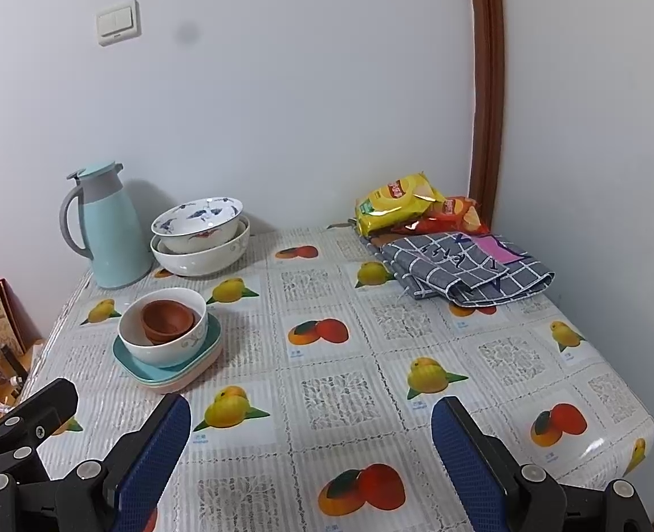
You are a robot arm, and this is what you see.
Compute the depth of the spot at pixel (175, 492) in camera coordinates. Measure in cm. Just the number.

26.9

Report the depth value at the spot at pixel (80, 432). Measure in cm. Just the number.

31.7

What's the range from the camera to the spot at pixel (265, 262), in cm? Just the number.

64.6

Report the depth value at the spot at pixel (498, 495). Measure in cm. Just the number.

6.4

From where this photo was taken, how far away is the spot at pixel (118, 254), in cm? Just the number.

57.9

How far into the scene is the spot at pixel (21, 223), counting from the camera, in cm? Just the number.

59.4

Tell me the distance from the viewpoint to the spot at pixel (302, 335). Measure in cm. Just the number.

47.4

how far the spot at pixel (118, 254) from the spot at pixel (498, 495)
Measure in cm. Just the number.

67.6

